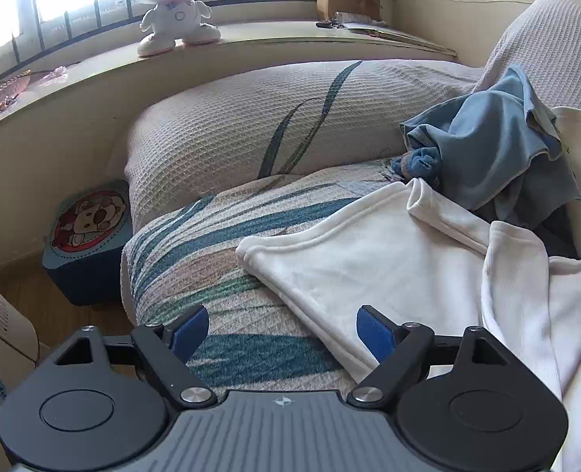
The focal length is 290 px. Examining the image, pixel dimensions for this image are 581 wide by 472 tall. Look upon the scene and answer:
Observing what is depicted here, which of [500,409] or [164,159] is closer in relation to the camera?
[500,409]

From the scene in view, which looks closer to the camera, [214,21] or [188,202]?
[188,202]

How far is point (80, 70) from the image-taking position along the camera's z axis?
1.803 feet

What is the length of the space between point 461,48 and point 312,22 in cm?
55.3

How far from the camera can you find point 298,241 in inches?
10.36

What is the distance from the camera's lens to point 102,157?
0.591 m

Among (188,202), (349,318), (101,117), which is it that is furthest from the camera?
(101,117)

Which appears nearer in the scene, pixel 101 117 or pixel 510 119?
pixel 510 119

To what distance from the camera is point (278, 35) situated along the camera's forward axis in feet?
1.989

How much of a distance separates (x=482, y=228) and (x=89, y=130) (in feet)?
2.497

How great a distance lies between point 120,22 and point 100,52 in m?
0.136

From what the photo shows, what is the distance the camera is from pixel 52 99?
0.431 m

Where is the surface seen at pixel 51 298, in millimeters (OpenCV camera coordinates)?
(-711, 185, 640)

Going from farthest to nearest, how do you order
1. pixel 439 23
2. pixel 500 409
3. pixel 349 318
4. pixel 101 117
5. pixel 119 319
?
pixel 439 23
pixel 119 319
pixel 101 117
pixel 349 318
pixel 500 409

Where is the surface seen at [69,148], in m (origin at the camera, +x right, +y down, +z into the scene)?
(-0.525, -0.214, 0.529)

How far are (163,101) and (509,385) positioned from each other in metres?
0.610

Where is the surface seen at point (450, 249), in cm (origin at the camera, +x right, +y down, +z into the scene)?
(16.6, 1.3, 27.2)

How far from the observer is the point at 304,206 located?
334 millimetres

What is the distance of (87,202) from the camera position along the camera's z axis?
59.5 cm

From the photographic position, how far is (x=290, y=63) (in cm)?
61.7

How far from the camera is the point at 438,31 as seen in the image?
0.780 m

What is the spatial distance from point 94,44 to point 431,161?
1.136m

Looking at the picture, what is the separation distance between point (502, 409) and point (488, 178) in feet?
1.099
